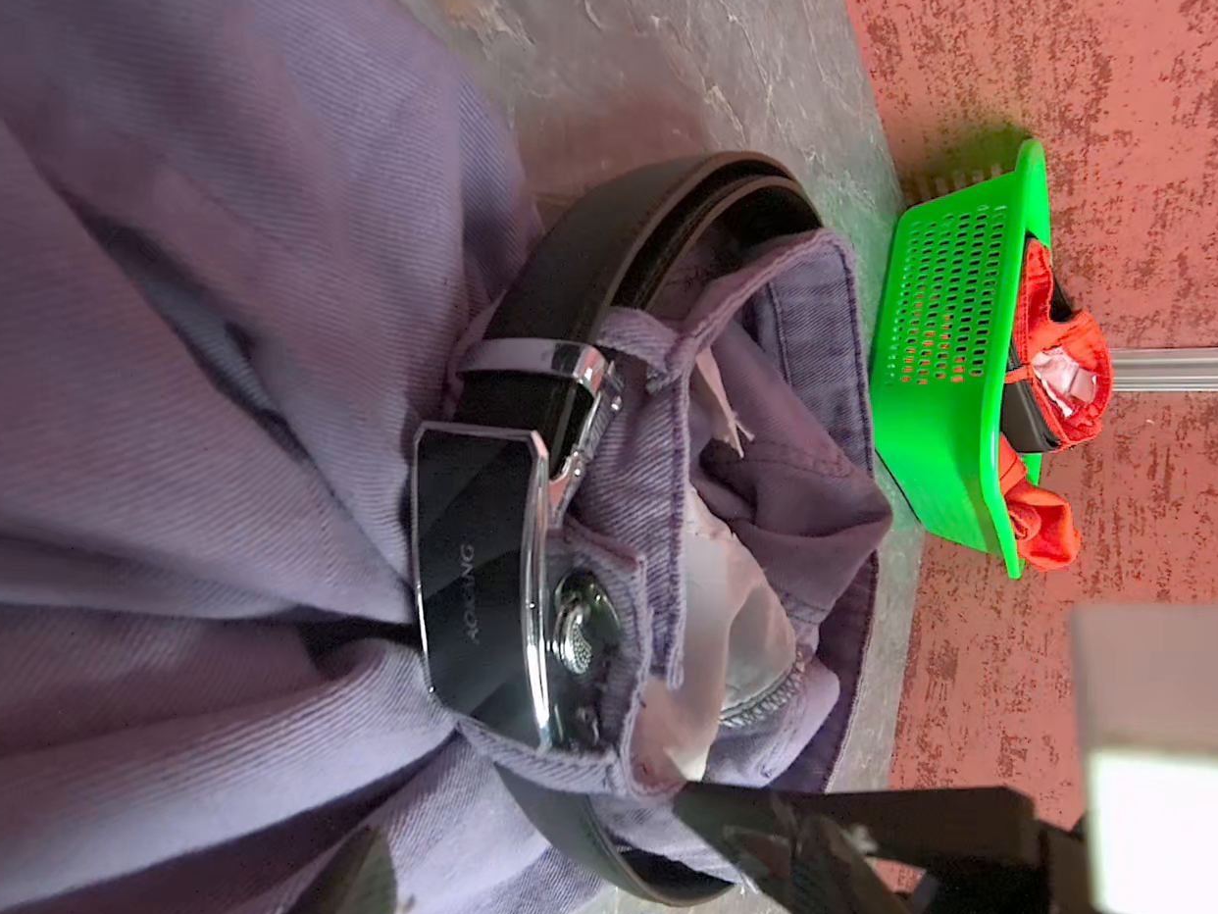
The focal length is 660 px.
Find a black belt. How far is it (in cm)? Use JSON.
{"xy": [518, 631], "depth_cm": 14.7}
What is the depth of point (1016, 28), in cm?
43.8
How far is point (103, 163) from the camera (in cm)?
10.7
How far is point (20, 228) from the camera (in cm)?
9.0
